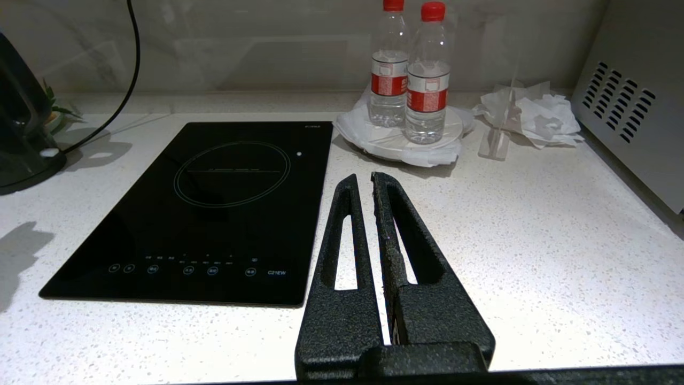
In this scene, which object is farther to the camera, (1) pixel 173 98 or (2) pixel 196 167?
(1) pixel 173 98

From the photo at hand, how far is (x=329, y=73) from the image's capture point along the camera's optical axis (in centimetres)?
70.4

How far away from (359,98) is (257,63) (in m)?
0.219

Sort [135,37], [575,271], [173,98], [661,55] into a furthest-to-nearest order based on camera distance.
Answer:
[173,98], [135,37], [661,55], [575,271]

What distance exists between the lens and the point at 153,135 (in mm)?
685

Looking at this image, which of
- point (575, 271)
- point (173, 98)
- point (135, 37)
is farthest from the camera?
point (173, 98)

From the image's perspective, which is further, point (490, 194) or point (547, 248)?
point (490, 194)

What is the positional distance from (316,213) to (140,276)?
22.8 cm

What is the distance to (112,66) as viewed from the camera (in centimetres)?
72.2

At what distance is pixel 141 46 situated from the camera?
2.261 feet

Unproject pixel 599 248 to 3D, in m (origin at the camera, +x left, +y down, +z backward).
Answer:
(-0.318, 0.067, -0.425)

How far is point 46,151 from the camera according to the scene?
566mm

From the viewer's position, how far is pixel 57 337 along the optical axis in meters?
0.355

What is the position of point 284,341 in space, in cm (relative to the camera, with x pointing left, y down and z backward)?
(5.9, 14.6, -34.3)

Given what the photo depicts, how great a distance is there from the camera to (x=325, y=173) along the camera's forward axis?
0.563m

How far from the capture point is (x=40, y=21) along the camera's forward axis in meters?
0.673

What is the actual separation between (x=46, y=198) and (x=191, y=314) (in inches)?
14.50

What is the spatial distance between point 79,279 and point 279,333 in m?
0.257

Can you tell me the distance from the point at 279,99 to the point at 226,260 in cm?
42.3

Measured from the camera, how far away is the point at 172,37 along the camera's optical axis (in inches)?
26.63

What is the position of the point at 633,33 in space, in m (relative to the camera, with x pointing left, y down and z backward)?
(-0.432, -0.240, -0.510)

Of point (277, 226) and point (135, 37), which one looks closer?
point (277, 226)

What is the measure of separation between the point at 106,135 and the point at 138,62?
0.533 ft
